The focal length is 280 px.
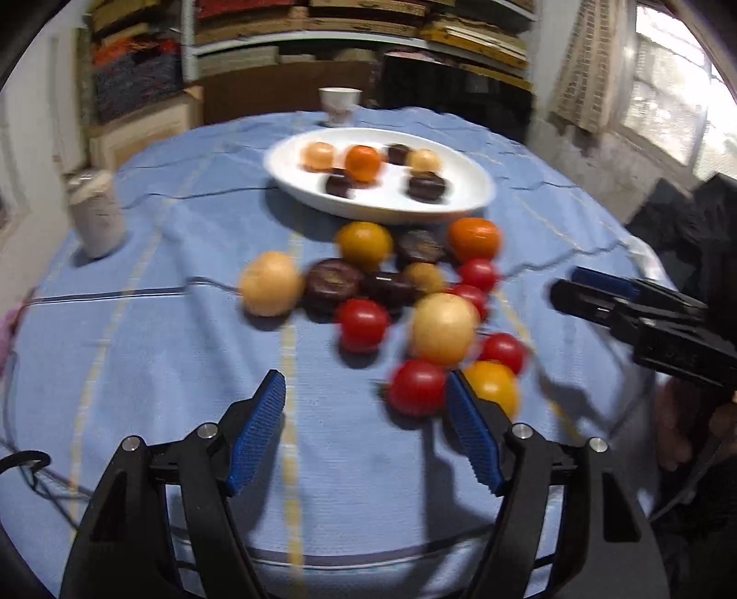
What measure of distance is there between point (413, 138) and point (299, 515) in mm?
445

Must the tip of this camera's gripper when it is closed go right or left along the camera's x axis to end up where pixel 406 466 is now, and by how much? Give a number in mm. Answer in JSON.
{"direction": "right", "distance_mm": 21}

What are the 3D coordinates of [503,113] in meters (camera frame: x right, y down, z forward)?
(0.817, -1.115, 1.236)

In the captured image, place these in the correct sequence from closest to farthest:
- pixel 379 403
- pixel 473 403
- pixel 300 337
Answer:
pixel 473 403, pixel 379 403, pixel 300 337

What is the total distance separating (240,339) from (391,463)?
111 mm

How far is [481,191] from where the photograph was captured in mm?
280

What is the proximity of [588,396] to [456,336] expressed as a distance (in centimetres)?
12.0

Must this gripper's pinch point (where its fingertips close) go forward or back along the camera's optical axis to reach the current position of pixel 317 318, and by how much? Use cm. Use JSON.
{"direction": "forward", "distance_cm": 4.9}

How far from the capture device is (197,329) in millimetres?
162

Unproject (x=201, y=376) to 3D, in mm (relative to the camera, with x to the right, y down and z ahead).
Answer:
(-94, 42, 142)

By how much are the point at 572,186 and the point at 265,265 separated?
21.63 inches

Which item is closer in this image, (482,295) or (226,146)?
(482,295)

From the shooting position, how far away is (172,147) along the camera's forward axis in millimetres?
432

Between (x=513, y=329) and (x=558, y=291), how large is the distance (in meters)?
0.054

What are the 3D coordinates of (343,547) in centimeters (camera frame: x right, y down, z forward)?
(-0.9, 10.7, 9.1)

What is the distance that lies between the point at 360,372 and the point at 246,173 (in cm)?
30.9

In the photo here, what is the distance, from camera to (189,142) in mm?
447

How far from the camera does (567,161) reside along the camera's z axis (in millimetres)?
1193

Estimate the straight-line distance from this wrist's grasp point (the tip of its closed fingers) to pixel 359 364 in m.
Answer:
0.030

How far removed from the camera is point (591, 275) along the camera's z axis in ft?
0.527

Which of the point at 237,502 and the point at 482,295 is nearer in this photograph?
the point at 237,502

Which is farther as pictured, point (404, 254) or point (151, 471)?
point (404, 254)

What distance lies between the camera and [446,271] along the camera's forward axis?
21.9 centimetres

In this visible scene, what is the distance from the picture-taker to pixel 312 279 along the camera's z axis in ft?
0.576

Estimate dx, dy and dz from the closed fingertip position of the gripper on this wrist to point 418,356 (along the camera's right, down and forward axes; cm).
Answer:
(2.9, -0.7, 1.5)

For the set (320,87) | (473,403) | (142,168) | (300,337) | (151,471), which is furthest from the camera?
(320,87)

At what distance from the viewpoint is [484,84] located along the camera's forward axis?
1.089 metres
